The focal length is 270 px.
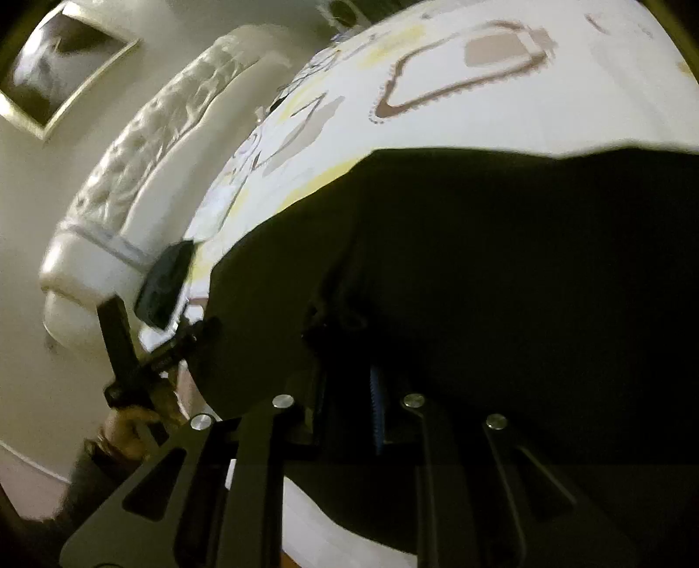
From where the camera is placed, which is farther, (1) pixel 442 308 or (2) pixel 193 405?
(2) pixel 193 405

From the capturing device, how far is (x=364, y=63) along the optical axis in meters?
0.483

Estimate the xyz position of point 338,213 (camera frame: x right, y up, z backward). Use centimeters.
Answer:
(-0.8, 5.0, -19.5)

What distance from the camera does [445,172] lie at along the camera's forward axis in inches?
5.54

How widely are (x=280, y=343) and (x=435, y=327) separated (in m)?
0.112

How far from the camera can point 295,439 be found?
0.065 meters

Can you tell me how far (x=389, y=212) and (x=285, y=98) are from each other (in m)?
1.129

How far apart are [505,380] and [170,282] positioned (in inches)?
28.50

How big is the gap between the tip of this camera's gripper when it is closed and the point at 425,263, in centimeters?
5.9

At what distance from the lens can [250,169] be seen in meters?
0.631

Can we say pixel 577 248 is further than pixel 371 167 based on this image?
No

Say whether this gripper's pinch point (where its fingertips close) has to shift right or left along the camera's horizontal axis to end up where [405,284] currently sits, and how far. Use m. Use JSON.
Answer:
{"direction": "right", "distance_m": 0.027}

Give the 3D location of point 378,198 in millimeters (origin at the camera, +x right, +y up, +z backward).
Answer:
(19, 55, -170)

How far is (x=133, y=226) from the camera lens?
746 mm

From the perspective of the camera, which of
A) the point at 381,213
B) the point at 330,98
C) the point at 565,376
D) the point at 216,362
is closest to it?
the point at 565,376

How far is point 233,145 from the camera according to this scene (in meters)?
0.974

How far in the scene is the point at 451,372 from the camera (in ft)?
0.338

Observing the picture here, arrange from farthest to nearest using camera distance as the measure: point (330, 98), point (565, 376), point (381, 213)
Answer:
1. point (330, 98)
2. point (381, 213)
3. point (565, 376)

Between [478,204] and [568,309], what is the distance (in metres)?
0.069

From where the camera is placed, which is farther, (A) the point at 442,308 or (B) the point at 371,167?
(B) the point at 371,167

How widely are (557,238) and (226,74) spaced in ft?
5.017

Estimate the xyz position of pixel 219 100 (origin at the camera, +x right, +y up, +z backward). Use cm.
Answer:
(-60.3, 84.6, -93.2)

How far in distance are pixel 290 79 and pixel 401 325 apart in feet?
4.954

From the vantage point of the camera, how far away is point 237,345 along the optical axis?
21.6cm

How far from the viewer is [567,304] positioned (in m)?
0.080

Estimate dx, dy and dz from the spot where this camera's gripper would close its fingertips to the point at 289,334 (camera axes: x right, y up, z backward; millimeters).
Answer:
(-42, 0, -50)

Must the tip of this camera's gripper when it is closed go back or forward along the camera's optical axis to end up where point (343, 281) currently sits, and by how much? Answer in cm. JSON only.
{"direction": "forward", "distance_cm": 3.0}
